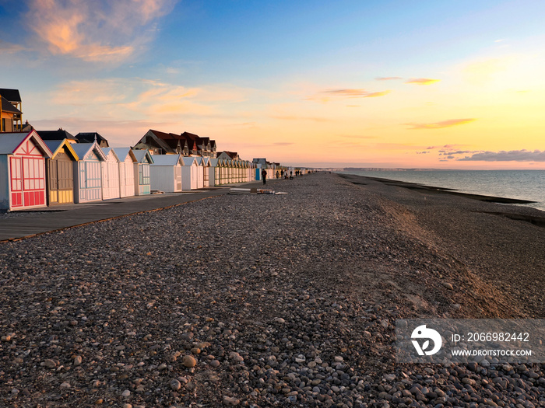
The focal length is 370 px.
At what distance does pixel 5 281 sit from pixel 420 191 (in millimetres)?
61232

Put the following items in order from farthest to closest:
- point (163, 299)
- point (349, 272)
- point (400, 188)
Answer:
point (400, 188), point (349, 272), point (163, 299)

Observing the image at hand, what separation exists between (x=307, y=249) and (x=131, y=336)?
20.2 feet

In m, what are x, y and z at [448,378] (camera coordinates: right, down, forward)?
(2.16, 2.14, 4.50)

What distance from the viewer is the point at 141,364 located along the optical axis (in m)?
4.50

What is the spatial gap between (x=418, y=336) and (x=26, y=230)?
13034 millimetres

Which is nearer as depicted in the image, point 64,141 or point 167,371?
point 167,371

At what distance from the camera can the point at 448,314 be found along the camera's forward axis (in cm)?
653

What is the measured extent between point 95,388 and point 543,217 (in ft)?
105

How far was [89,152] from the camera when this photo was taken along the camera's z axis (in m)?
24.3

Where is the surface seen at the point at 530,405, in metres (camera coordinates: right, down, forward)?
(2.83, 2.21, 4.04)

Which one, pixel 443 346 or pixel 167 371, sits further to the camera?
pixel 443 346

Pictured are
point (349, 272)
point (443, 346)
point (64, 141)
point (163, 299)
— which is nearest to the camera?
point (443, 346)

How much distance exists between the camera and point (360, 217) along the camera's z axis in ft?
57.3

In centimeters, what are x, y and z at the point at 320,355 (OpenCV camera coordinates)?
(63, 200, 484)

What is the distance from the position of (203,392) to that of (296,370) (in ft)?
3.74

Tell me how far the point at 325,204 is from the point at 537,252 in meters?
11.3

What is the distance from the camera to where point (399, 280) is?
7965 millimetres

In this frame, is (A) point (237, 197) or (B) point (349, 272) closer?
(B) point (349, 272)

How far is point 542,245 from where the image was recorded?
53.9 ft

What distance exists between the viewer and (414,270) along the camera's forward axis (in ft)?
29.0

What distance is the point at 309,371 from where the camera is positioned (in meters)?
4.48

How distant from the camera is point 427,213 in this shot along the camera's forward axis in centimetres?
2672
